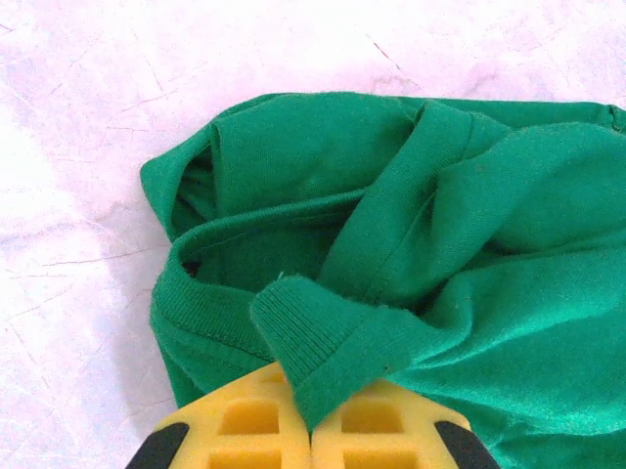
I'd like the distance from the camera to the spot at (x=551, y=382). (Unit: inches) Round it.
about 4 in
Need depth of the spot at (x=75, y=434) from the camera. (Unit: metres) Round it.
about 0.13 m
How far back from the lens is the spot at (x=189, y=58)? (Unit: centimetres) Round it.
about 15 cm
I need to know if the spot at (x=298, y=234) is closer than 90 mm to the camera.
no
